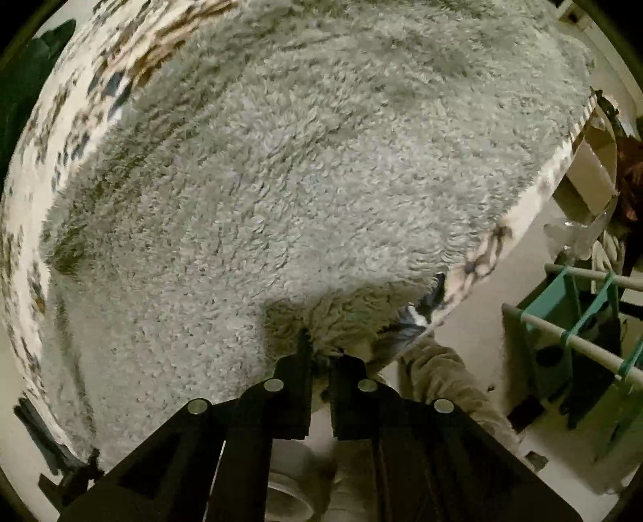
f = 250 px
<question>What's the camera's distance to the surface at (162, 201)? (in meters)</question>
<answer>Close to 0.102 meters.</answer>
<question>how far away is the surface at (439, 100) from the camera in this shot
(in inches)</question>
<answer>Its depth is about 3.2 inches.</answer>
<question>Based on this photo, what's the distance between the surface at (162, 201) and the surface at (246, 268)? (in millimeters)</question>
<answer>Roughly 57 millimeters in a straight line.</answer>
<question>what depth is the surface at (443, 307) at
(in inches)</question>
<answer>It's about 4.1 inches away.</answer>
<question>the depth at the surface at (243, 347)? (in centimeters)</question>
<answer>Depth: 11.1 centimeters.</answer>
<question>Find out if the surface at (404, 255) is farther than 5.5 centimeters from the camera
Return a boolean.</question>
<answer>true</answer>
